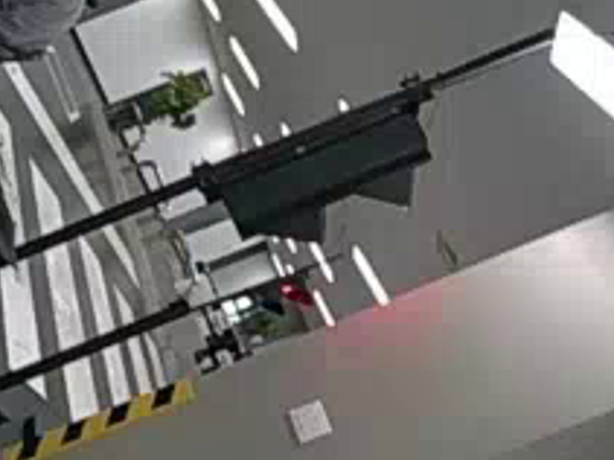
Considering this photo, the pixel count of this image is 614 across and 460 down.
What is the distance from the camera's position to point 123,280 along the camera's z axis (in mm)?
6653

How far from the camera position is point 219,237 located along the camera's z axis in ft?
36.760

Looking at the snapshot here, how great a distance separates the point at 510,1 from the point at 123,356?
12.680 feet

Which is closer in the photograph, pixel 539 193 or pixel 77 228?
pixel 77 228

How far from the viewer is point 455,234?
15.258ft

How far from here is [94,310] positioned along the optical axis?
15.975 ft

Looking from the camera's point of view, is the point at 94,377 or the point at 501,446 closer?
the point at 501,446

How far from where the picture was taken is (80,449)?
7.758 ft

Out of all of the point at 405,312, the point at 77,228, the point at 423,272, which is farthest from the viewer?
the point at 423,272

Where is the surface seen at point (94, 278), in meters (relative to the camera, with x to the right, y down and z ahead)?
(-1.843, 0.420, 5.296)

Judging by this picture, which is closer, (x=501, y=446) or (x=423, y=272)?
(x=501, y=446)

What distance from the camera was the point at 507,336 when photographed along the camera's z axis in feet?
8.052

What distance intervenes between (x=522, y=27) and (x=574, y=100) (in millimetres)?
434

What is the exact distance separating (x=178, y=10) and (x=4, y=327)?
730.0 centimetres

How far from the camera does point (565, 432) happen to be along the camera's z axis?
226.1 centimetres

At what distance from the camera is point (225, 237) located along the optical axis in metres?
11.210

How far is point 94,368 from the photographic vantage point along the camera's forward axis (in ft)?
13.769

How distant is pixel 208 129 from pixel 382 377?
25.435 ft

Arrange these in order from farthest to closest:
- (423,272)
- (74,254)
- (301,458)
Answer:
(423,272)
(74,254)
(301,458)

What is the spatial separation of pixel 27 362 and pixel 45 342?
39.1cm

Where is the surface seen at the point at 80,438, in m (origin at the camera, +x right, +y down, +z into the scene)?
(-0.886, 0.816, 2.392)

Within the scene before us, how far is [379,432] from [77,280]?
3101mm

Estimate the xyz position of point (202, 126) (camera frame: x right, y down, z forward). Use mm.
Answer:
(-1643, -1610, 9672)
